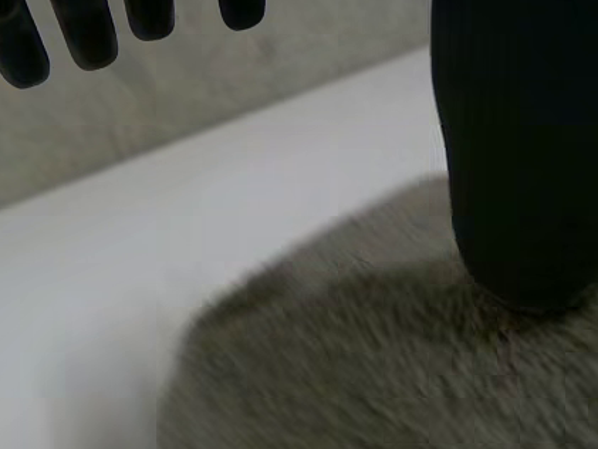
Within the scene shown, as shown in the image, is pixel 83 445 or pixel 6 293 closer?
pixel 83 445

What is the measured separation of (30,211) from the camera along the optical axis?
1.863ft

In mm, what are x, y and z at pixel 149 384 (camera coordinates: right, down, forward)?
(-83, 89, 307)

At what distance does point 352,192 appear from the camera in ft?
1.477

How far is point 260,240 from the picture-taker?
1.348ft

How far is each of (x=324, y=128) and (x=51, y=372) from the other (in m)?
0.375

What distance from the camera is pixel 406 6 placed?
778 millimetres

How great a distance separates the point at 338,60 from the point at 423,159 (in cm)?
32.3

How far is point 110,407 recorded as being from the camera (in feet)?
0.979

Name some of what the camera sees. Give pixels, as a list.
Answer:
- towel [462, 421]

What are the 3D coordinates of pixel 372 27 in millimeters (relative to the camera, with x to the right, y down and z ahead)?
(100, -269, 760)

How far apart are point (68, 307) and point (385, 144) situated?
30.9 centimetres

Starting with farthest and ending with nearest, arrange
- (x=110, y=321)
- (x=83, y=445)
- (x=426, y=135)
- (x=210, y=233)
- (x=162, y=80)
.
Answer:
1. (x=162, y=80)
2. (x=426, y=135)
3. (x=210, y=233)
4. (x=110, y=321)
5. (x=83, y=445)

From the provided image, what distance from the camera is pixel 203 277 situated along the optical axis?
387 mm

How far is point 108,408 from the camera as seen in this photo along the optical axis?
298 millimetres

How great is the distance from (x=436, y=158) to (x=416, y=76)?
0.258m

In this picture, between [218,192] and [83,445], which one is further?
[218,192]

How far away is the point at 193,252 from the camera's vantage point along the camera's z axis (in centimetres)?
42.0
